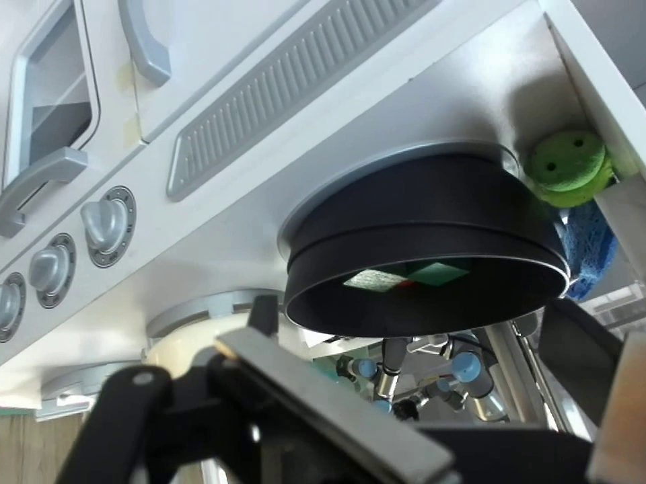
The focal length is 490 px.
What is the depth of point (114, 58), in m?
0.388
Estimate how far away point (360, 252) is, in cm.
24.1
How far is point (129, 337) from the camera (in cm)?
41.2
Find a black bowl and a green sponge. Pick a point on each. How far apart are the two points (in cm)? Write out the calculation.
Black bowl: pixel (418, 208), depth ≈ 24.0 cm
Green sponge: pixel (568, 165), depth ≈ 25.8 cm
Offset in the image plane ≈ 8.6 cm
Depth offset = 25.8 - 24.0 = 1.8 cm
Straight-line distance = sqrt(offset in the image plane^2 + depth offset^2) = sqrt(8.6^2 + 1.8^2) = 8.8 cm
